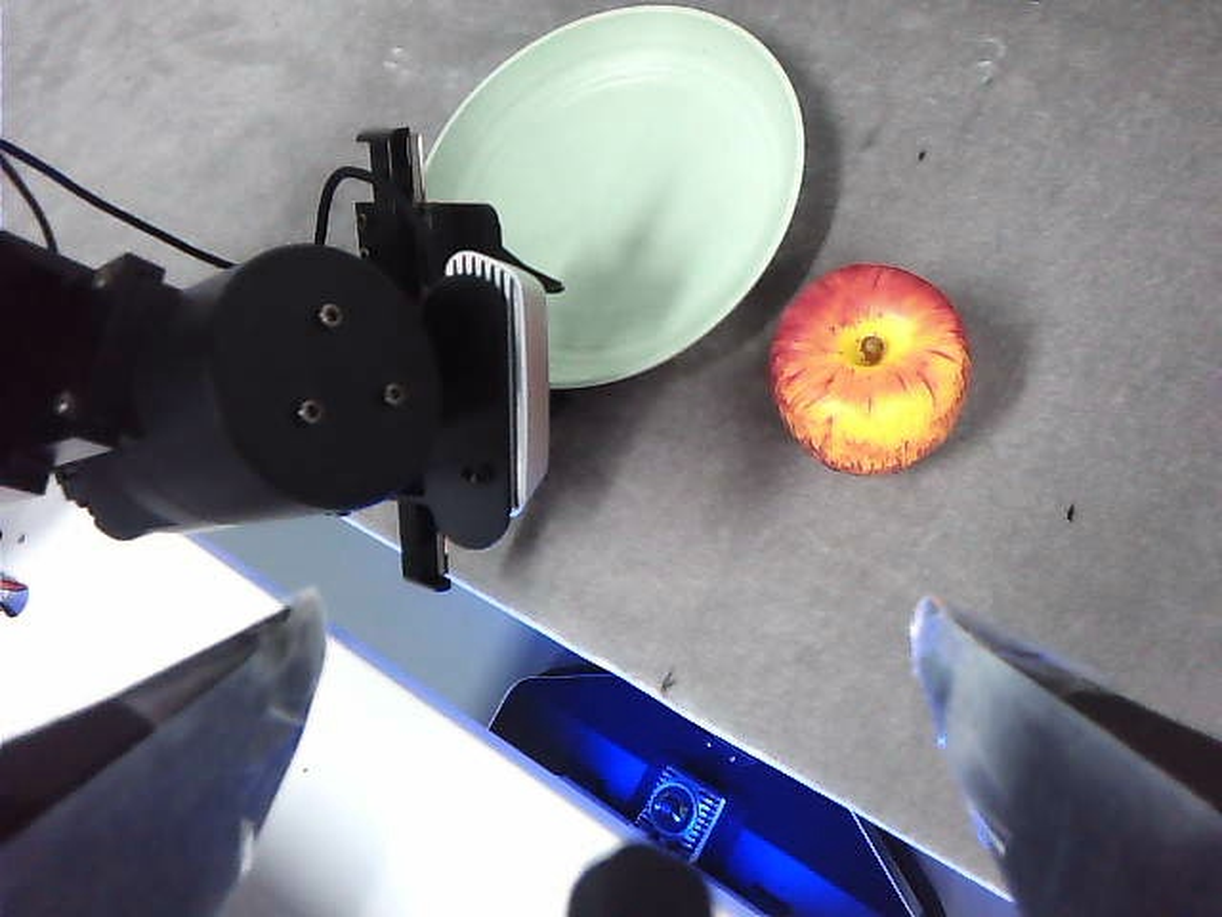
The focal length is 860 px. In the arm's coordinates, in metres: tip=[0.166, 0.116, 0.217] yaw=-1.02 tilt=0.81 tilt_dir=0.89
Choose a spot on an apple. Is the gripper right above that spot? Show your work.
Apple: at (869, 369)
Where the gripper would land: (809, 728)
Error right in the picture ≈ 0.036 m
Error up in the picture ≈ 0.109 m
Picture right, in the arm's axes = (cos(yaw), sin(yaw)) = (cos(-1.02), sin(-1.02)) = (0.523, -0.852)
Picture up, in the arm's axes = (-sin(yaw), cos(yaw)) = (0.852, 0.523)
Move = error right * picture right + error up * picture up = 0.036 * (0.523, -0.852) + 0.109 * (0.852, 0.523) = (0.112, 0.026) m
New position = tip + move = (0.166, 0.116) + (0.112, 0.026) = (0.278, 0.142) m
Length of the move = sqrt(0.112^2 + 0.026^2) = 0.115 m
Lined up (within 0.02 m)? 0.115 >= 0.02, so no
